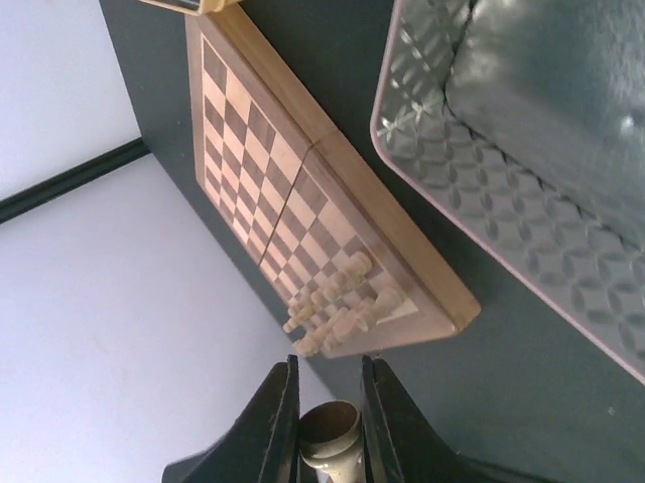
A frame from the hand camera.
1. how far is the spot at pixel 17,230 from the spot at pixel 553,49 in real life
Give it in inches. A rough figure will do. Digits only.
36
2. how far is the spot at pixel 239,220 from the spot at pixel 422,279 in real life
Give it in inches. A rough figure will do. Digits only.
11
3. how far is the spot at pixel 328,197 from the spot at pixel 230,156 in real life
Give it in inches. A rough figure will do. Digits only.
6
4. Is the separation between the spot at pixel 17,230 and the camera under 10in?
nope
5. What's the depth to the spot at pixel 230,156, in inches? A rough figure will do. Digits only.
14
